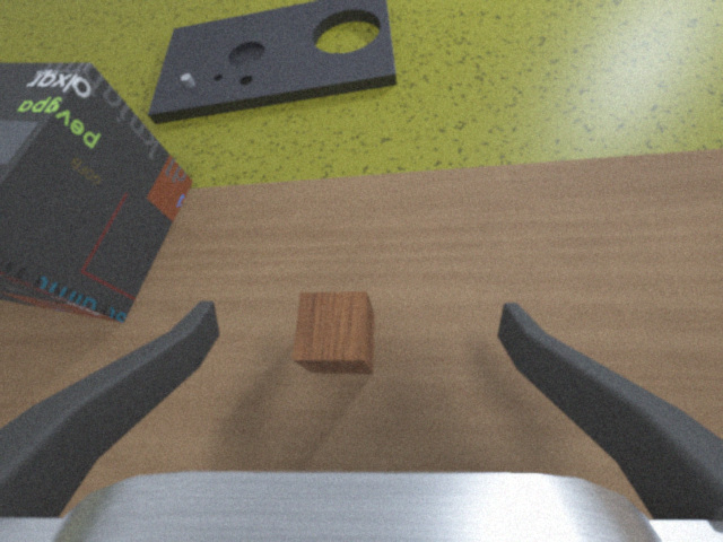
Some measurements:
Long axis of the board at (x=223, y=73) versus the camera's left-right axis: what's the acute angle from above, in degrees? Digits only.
2

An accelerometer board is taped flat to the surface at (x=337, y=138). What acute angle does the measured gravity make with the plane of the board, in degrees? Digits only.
90

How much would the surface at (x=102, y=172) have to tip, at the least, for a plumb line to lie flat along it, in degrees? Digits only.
0

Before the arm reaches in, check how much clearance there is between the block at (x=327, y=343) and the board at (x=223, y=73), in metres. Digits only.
0.16

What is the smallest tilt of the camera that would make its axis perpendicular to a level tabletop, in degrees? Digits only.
27

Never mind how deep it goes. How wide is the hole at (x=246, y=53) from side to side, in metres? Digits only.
0.03

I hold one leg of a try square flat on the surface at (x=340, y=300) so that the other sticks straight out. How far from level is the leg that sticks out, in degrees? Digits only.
90

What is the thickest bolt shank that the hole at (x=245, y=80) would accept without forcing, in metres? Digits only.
0.01

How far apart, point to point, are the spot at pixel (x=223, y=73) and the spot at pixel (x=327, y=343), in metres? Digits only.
0.22

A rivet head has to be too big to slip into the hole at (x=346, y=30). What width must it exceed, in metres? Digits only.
0.05

